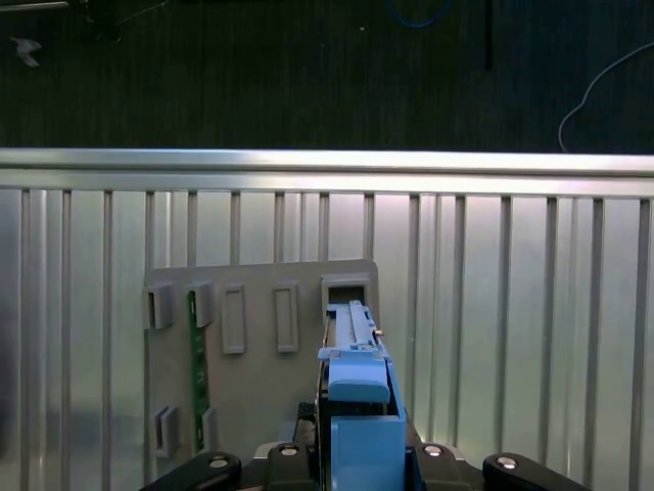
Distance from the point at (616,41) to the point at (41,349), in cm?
152.9 cm

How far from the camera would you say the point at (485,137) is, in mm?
1180 mm

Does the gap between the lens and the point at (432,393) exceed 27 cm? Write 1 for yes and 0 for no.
1

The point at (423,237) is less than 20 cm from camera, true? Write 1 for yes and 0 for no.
0

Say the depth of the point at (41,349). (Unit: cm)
37.3 cm

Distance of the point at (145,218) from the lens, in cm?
36.5 cm

